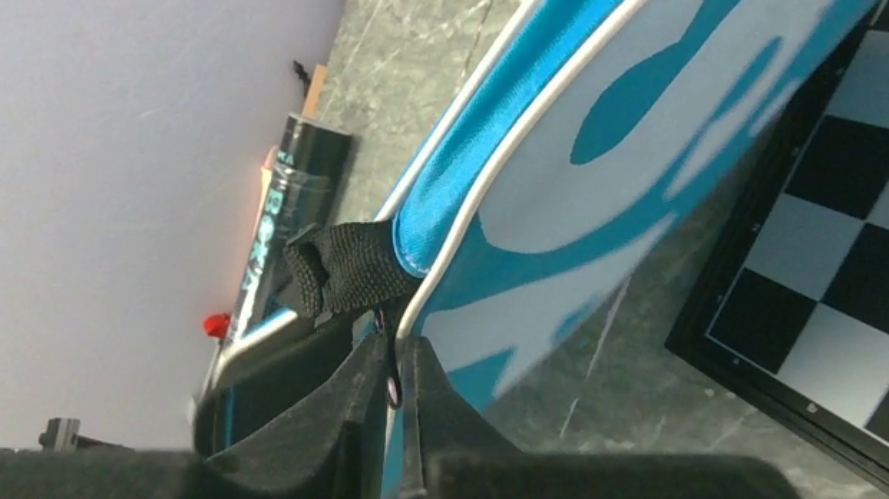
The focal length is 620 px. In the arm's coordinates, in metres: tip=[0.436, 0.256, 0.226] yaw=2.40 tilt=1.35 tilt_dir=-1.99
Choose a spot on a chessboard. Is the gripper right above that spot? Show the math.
Chessboard: at (849, 317)
Where the gripper would land: (782, 398)
Error right in the image: about 0.032 m
Error up in the image: about 0.028 m
Image right, in the arm's axes = (cos(yaw), sin(yaw)) = (cos(2.40), sin(2.40)) = (-0.737, 0.675)
Image up, in the arm's axes = (-sin(yaw), cos(yaw)) = (-0.675, -0.737)
Move = error right * image right + error up * image up = 0.032 * (-0.737, 0.675) + 0.028 * (-0.675, -0.737) = (-0.042, 0.001) m
New position = tip + move = (0.436, 0.256) + (-0.042, 0.001) = (0.394, 0.257) m
Length of the move = sqrt((-0.042)^2 + 0.001^2) = 0.042 m
Lined up (within 0.02 m)? 0.042 >= 0.02, so no
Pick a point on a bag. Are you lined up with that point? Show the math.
Bag: at (668, 35)
Where the gripper would land: (782, 398)
Error right in the image: about 0.062 m (measured in the arm's xy plane; from this camera angle, the point appears left of the landing spot)
Error up in the image: about 0.065 m
Image right, in the arm's axes = (cos(yaw), sin(yaw)) = (cos(2.40), sin(2.40)) = (-0.737, 0.675)
Image up, in the arm's axes = (-sin(yaw), cos(yaw)) = (-0.675, -0.737)
Move = error right * image right + error up * image up = 0.062 * (-0.737, 0.675) + 0.065 * (-0.675, -0.737) = (-0.090, -0.006) m
New position = tip + move = (0.436, 0.256) + (-0.090, -0.006) = (0.346, 0.250) m
Length of the move = sqrt((-0.090)^2 + (-0.006)^2) = 0.090 m
Lined up (within 0.02 m)? 0.090 >= 0.02, so no
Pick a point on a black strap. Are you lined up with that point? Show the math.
Black strap: at (352, 278)
Where the gripper would land: (782, 398)
Error right in the image: about -0.011 m
Error up in the image: about 0.018 m
Image right, in the arm's axes = (cos(yaw), sin(yaw)) = (cos(2.40), sin(2.40)) = (-0.737, 0.675)
Image up, in the arm's axes = (-sin(yaw), cos(yaw)) = (-0.675, -0.737)
Move = error right * image right + error up * image up = -0.011 * (-0.737, 0.675) + 0.018 * (-0.675, -0.737) = (-0.004, -0.021) m
New position = tip + move = (0.436, 0.256) + (-0.004, -0.021) = (0.432, 0.235) m
Length of the move = sqrt((-0.004)^2 + (-0.021)^2) = 0.021 m
Lined up (within 0.02 m)? 0.021 >= 0.02, so no
